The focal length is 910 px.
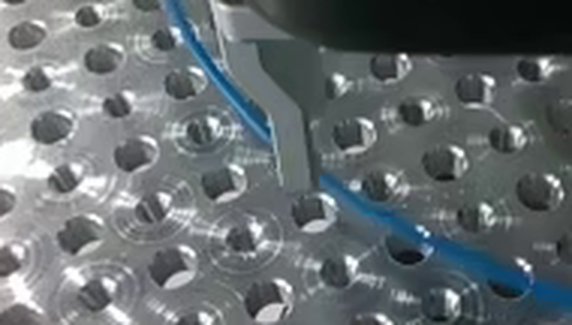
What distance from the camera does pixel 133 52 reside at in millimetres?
212

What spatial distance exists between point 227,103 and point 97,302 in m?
0.050

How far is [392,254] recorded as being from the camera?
0.572ft

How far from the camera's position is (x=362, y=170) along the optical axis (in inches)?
7.31

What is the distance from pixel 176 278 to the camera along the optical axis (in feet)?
0.587

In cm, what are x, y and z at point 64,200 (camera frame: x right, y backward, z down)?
(-4.4, -19.2, 0.7)

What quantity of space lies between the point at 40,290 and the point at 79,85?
0.160 feet

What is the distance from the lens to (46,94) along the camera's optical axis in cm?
20.8

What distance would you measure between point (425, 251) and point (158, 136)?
0.062 metres

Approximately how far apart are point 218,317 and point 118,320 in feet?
0.060

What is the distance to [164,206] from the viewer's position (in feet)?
0.617

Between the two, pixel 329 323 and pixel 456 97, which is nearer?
pixel 329 323

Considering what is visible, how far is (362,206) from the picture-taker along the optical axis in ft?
0.594

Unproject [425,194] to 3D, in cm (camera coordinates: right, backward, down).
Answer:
(2.8, -18.0, 0.6)

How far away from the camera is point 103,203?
190 millimetres

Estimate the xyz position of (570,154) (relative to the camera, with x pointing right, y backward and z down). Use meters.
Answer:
(0.058, -0.180, -0.001)

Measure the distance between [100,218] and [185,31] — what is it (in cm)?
5.0

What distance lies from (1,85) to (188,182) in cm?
5.1

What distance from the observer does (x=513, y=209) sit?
17.6cm
